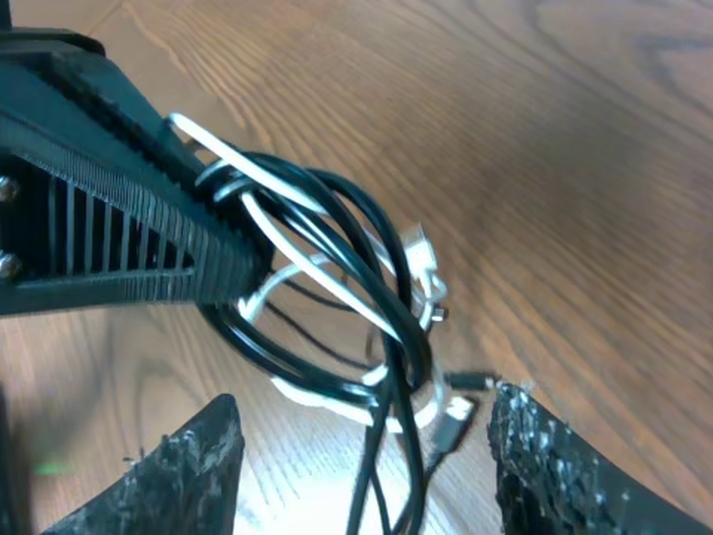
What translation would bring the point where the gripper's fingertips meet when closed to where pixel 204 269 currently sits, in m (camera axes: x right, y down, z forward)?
(-0.037, -0.034, 0.025)

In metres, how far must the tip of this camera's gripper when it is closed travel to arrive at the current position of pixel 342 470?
0.244

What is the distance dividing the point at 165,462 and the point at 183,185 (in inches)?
3.14

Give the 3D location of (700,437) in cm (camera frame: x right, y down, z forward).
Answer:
(17.8, 8.8, 24.8)

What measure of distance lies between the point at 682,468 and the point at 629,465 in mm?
24

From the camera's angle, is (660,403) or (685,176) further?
(685,176)

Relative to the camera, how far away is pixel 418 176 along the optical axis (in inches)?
15.19

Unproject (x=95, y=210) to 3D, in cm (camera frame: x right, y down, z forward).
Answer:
(-6.3, -1.4, 11.6)

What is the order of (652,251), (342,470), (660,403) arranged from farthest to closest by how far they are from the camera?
(342,470), (652,251), (660,403)

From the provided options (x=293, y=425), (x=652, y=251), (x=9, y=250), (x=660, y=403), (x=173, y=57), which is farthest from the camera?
(x=173, y=57)

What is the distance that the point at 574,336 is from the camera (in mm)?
292

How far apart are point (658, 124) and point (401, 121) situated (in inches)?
7.54

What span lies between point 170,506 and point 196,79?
1.959ft

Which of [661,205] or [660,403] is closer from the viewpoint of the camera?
[660,403]

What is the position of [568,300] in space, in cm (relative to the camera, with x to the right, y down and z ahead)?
(13.3, 2.1, 30.2)

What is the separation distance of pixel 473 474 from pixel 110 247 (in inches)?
9.65

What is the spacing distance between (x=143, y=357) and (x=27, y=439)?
5.76 inches

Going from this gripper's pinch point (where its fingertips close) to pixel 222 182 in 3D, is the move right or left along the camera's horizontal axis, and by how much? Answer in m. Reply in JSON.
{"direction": "left", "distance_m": 0.034}

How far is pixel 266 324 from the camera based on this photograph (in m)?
0.390

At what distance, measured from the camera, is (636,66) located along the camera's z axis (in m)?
0.345

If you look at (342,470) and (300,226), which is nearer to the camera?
(300,226)

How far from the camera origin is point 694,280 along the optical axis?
10.91 inches

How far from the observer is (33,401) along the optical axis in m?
0.468

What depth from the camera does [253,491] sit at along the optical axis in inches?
13.30

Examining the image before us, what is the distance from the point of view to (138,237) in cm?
11.9

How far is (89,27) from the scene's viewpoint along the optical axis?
0.748 meters

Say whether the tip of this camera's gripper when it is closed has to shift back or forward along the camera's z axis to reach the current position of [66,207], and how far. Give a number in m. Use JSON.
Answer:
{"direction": "forward", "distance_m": 0.022}
